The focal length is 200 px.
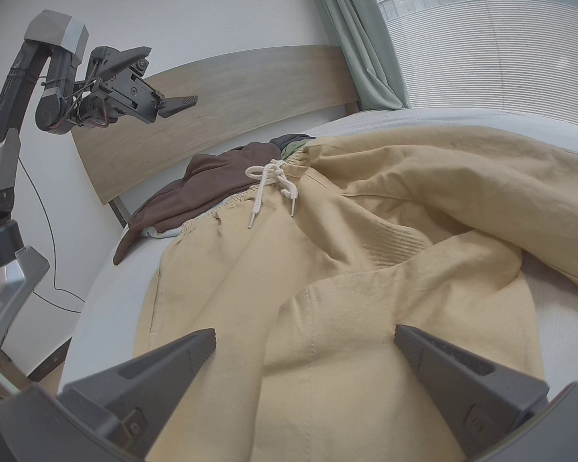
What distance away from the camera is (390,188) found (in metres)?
0.13

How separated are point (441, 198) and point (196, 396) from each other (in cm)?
17.6

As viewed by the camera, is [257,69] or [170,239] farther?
[257,69]

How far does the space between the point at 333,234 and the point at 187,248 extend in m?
0.16

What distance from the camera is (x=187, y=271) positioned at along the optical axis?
0.544ft

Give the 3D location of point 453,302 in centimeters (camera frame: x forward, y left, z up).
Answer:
(6.9, -7.5, -3.3)

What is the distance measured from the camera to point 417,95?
33.81 inches

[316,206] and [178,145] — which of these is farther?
[178,145]

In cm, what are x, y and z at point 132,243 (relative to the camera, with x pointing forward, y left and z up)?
(35.1, 33.0, -2.6)

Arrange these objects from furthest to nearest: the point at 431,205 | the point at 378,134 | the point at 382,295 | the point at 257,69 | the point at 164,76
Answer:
the point at 257,69 → the point at 164,76 → the point at 378,134 → the point at 431,205 → the point at 382,295

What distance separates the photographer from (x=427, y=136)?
165 mm

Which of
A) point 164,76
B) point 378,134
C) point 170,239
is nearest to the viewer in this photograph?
point 378,134

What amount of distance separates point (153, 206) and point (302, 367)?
41.8cm

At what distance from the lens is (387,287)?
0.09 m

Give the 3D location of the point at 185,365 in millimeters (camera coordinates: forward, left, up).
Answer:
(65, 43, -54)

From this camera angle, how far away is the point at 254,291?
12.5 cm

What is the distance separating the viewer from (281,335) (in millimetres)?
89

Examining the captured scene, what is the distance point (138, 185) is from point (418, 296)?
93.9 centimetres

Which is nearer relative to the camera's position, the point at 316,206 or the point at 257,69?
the point at 316,206

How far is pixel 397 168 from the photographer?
12.5 cm

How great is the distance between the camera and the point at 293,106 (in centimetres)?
91.9

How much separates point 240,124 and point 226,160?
539 millimetres

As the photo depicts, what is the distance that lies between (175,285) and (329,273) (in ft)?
0.42
